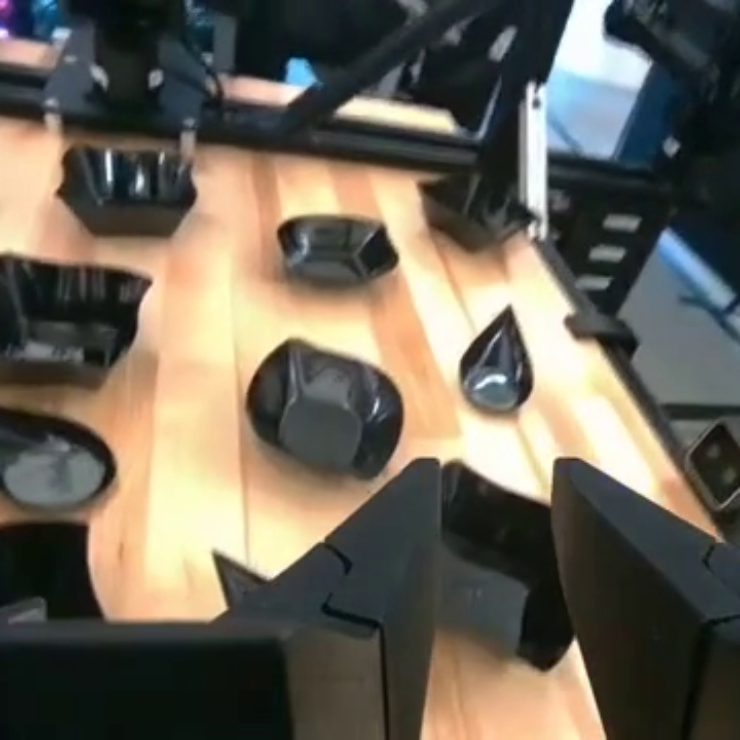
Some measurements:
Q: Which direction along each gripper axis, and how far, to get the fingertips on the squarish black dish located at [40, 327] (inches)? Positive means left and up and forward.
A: [+9.4, -1.8, +10.4]
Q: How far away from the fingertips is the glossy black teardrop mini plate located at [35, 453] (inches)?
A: 11.1
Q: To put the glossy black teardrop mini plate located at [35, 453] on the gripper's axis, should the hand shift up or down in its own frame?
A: down
